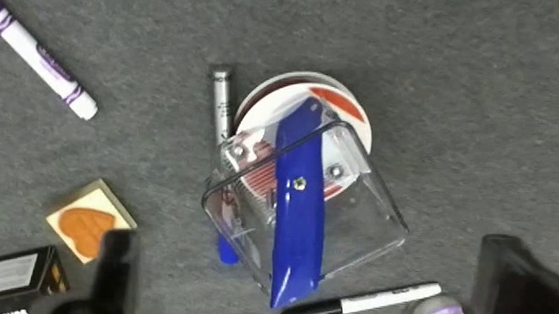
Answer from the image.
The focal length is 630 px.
### Need the closer of the surface at (x=52, y=74) and the surface at (x=169, y=231) to the camera.
A) the surface at (x=169, y=231) B) the surface at (x=52, y=74)
B

### distance camera the surface at (x=465, y=292)
A) 58.5 centimetres B) 8.1 centimetres C) 15.7 centimetres D) 30.3 centimetres
A

### the depth at the surface at (x=128, y=42)?
A) 87.6 centimetres B) 21.7 centimetres C) 43.6 centimetres D) 10.8 centimetres
C

### distance the surface at (x=84, y=55) and the surface at (x=418, y=256)
A) 32.4 centimetres B) 19.0 centimetres
A

### Seen from the camera, which is farther off, the surface at (x=418, y=256) or the surface at (x=220, y=73)?
A) the surface at (x=220, y=73) B) the surface at (x=418, y=256)
B

### the camera and the surface at (x=84, y=55) less than 79 centimetres apart?
A) No B) Yes
B

### Could you tell me how far apart the surface at (x=52, y=74) and the surface at (x=220, y=73) really are?
A) 18.0 centimetres B) 27.7 centimetres C) 11.7 centimetres
C

